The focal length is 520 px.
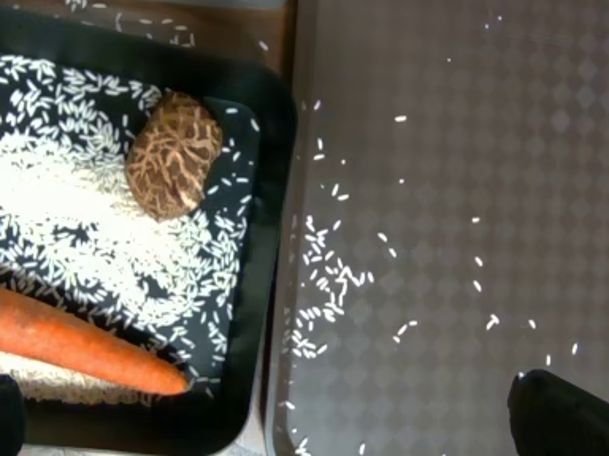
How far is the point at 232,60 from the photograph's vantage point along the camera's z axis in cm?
24.1

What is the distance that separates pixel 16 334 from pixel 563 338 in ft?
1.014

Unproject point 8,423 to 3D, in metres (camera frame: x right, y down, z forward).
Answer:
(-0.052, 0.035, 0.088)

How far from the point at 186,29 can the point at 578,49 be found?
9.62 inches

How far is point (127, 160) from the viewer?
25.0 centimetres

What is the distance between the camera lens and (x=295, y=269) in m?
0.285

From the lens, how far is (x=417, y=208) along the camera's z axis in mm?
305

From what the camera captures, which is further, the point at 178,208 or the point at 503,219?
the point at 503,219

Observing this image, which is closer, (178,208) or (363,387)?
(178,208)

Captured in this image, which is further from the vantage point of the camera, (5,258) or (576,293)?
(576,293)

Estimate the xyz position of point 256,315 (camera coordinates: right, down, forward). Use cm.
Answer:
(-2.5, 4.5, 26.4)

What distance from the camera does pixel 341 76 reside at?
29.4cm

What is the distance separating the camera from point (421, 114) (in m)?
0.306

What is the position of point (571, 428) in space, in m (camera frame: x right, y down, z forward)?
(0.041, 0.031, 0.082)

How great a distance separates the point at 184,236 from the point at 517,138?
0.209m

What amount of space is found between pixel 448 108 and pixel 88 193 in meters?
0.210

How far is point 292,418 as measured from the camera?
285 mm

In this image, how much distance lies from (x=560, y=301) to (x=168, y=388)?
0.787 ft

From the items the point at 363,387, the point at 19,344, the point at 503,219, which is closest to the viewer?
the point at 19,344

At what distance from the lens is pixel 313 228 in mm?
289

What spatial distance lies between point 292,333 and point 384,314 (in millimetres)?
55

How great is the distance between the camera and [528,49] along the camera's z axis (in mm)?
325

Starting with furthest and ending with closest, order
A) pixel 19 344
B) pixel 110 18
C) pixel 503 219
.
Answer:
pixel 503 219 > pixel 110 18 > pixel 19 344
